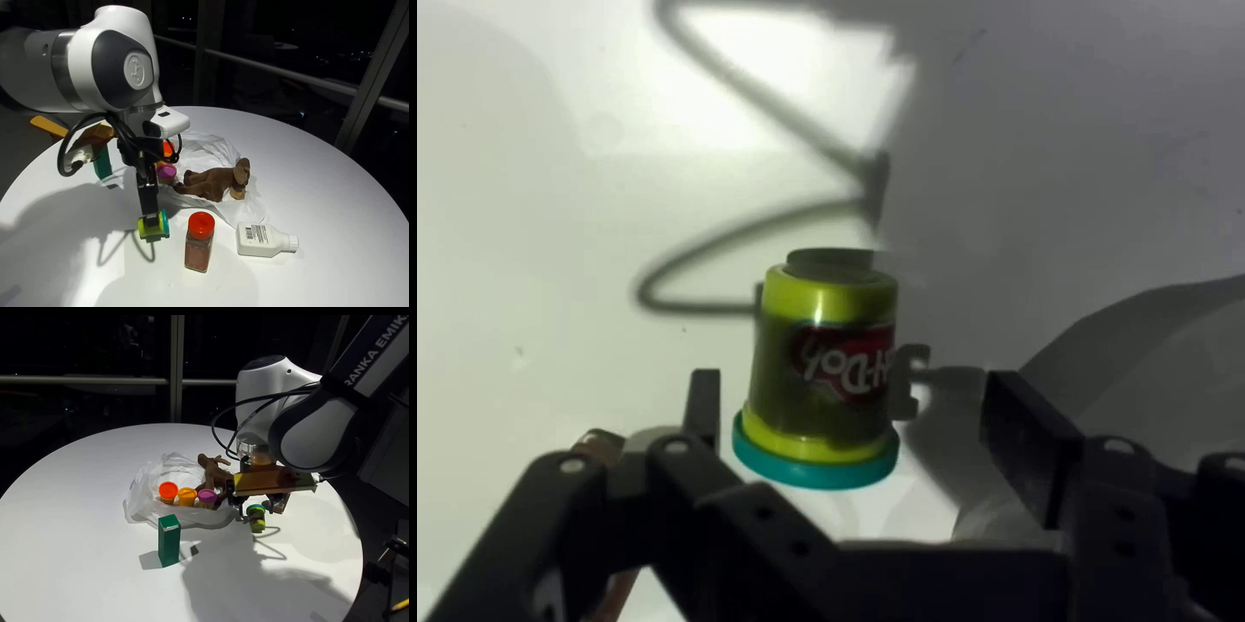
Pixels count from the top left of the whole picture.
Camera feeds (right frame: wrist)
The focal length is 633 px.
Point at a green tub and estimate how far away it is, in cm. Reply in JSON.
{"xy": [826, 372], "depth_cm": 16.7}
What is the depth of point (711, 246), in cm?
20.6
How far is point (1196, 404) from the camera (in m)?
0.194
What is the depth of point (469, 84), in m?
0.200
